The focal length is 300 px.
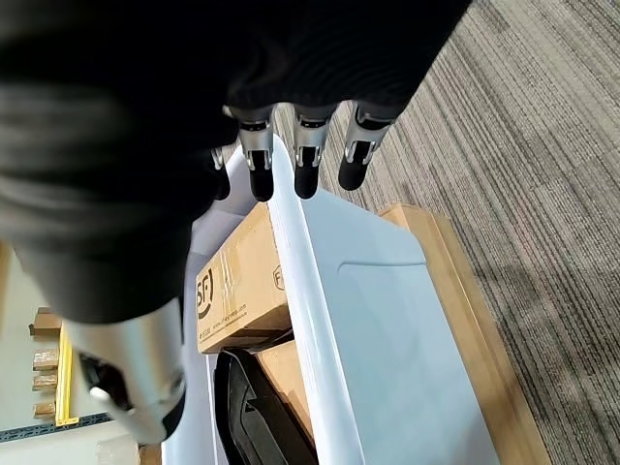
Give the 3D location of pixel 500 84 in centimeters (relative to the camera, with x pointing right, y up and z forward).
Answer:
(33.7, 26.7, 50.2)

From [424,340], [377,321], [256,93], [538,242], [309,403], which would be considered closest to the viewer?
[256,93]

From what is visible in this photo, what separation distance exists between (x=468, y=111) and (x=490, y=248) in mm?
243

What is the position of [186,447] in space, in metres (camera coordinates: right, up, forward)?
(-0.157, -0.288, 0.440)

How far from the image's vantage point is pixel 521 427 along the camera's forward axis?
399 millimetres

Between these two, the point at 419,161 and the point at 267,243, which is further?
the point at 419,161

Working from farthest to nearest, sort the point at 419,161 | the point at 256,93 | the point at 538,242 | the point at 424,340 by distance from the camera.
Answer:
the point at 419,161
the point at 538,242
the point at 424,340
the point at 256,93

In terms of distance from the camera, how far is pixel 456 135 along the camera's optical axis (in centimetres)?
54.5

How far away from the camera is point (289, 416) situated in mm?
329

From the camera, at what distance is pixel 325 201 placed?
30.1 cm

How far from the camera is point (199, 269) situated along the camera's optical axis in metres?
0.487

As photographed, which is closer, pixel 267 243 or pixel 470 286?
pixel 267 243

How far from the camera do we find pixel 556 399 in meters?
0.417

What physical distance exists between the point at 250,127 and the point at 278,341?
35.9 cm

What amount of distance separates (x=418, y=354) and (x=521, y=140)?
39.5 centimetres

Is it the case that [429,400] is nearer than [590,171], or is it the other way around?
[429,400]

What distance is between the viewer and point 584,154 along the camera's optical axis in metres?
0.419

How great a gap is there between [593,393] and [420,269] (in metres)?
0.279

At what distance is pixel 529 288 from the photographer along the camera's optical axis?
45.1cm

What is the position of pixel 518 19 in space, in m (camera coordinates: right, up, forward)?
(0.362, 0.368, 0.488)

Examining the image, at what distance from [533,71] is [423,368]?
1.618 feet

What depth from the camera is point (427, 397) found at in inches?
11.03

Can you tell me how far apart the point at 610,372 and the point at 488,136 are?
37.5 cm
